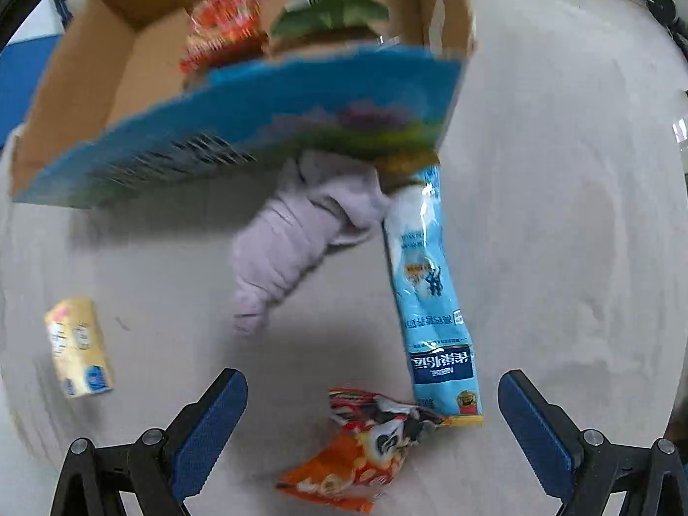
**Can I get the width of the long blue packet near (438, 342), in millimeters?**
33 millimeters

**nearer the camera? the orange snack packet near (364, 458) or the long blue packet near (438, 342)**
the orange snack packet

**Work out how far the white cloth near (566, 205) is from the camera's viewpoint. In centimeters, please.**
16.5 centimeters

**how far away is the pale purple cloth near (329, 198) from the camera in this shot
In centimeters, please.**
15.1 centimeters

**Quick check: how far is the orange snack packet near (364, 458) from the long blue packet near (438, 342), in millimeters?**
76 millimeters

